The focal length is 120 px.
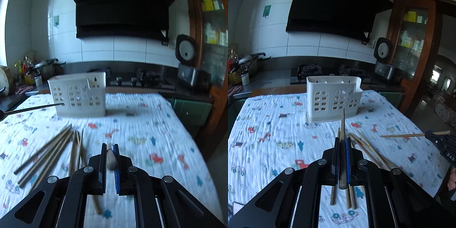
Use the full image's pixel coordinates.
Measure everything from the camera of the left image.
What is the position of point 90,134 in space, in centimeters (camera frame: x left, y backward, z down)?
(6.6, -32.2, 5.9)

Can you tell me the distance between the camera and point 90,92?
355 mm

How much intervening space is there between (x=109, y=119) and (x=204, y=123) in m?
0.910

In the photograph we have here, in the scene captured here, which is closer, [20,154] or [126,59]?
[20,154]

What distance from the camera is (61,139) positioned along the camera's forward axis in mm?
298

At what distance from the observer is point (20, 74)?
2.611 ft

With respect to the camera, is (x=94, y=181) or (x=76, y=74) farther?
(x=76, y=74)

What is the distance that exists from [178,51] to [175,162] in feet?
3.436

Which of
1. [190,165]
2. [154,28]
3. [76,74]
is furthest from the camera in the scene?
[154,28]

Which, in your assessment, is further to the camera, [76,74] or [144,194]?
[76,74]

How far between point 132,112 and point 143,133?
0.128 meters

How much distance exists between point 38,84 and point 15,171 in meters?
0.868

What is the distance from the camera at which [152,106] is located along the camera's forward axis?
488 millimetres

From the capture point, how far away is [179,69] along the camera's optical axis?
885mm

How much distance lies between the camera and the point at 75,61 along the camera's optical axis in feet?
3.665

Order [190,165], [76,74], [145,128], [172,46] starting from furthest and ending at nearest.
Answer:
[172,46], [76,74], [145,128], [190,165]

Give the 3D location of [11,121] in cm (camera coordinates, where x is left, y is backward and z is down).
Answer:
(45.8, -36.8, 3.0)

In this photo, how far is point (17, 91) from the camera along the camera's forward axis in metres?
0.710

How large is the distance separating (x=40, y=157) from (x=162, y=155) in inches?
12.16

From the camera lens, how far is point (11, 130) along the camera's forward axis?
1.028ft

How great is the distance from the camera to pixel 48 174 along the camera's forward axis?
202 millimetres

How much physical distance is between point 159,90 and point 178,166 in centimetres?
60.8

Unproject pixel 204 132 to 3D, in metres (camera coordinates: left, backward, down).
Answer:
(-0.839, -0.824, 0.163)
